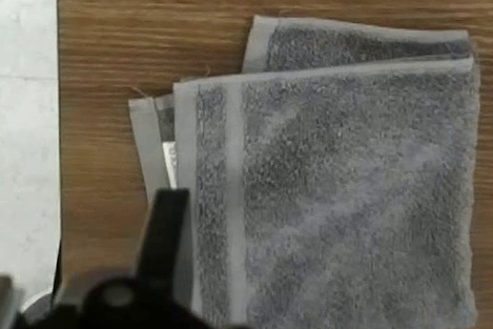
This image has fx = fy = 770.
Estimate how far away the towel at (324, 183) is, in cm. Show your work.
Physical size ≈ 16.0 cm
Edge pixels: (177, 181), (472, 186)
Size in the image = sqrt((472 - 177)^2 + (186 - 181)^2) = 295 px
Distance from the camera = focal length * physical size / size in the image = 770 * 16.0 / 295 = 41.8 cm
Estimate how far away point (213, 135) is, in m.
0.415
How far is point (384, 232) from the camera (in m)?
0.421
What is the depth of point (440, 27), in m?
0.431
